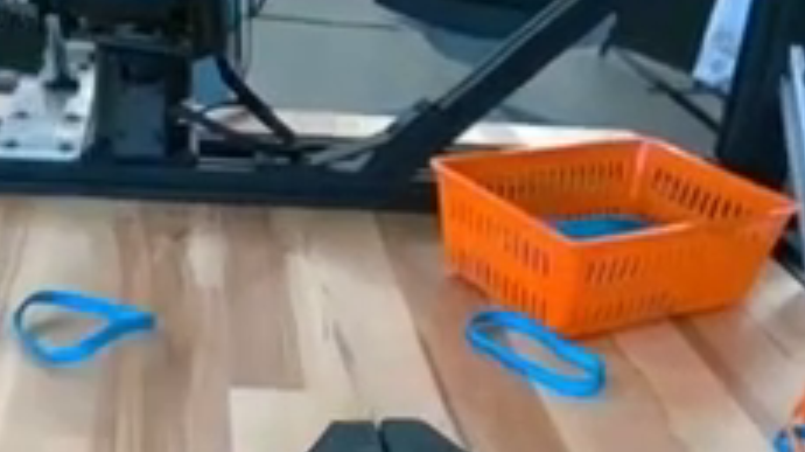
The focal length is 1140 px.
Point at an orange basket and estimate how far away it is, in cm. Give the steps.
Location: (593, 285)
Opposite edges: (445, 252), (787, 224)
Size in the image = sqrt((787 - 445)^2 + (252 - 224)^2) = 343 px
Physical size: about 16.7 cm
Distance from the camera = focal length * physical size / size in the image = 1140 * 16.7 / 343 = 55.5 cm
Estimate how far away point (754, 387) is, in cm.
50.2
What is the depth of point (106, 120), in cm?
64.4
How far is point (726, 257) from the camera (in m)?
0.55
